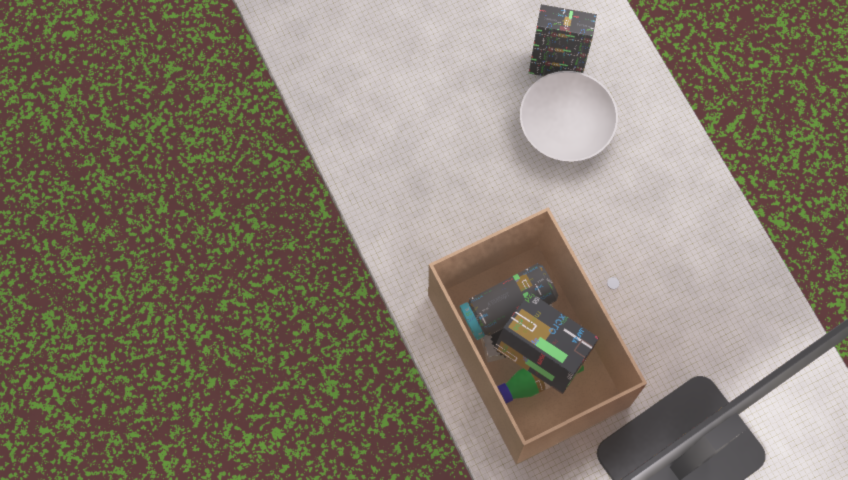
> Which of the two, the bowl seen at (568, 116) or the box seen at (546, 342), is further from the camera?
the bowl
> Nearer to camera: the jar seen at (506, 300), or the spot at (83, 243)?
the jar seen at (506, 300)
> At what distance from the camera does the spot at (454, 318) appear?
approx. 2.03m
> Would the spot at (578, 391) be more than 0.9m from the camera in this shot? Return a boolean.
true
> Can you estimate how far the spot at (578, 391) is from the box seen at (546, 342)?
approx. 0.21m
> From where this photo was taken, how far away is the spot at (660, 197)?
approx. 2.25m
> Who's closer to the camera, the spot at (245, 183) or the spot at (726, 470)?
the spot at (726, 470)
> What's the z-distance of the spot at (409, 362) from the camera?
approx. 3.12m
